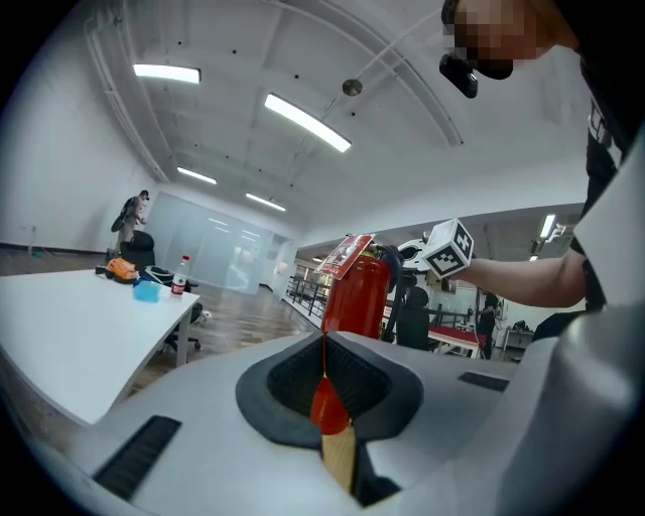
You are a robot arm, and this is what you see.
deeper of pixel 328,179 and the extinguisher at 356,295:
pixel 328,179
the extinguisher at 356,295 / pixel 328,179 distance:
14.0 ft
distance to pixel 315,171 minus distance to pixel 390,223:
4.1 ft
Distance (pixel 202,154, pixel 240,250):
11.0 ft
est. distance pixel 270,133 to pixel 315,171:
4.8 ft
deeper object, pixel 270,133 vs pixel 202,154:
pixel 202,154
